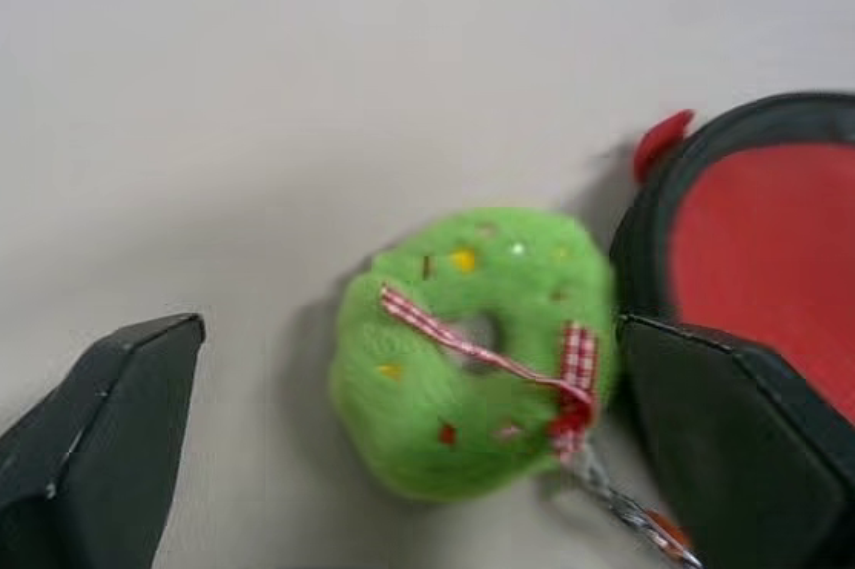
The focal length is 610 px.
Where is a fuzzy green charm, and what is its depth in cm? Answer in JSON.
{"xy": [422, 414], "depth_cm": 11.7}
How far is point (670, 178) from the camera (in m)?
0.15
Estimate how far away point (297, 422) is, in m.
0.13
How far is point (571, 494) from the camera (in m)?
0.13
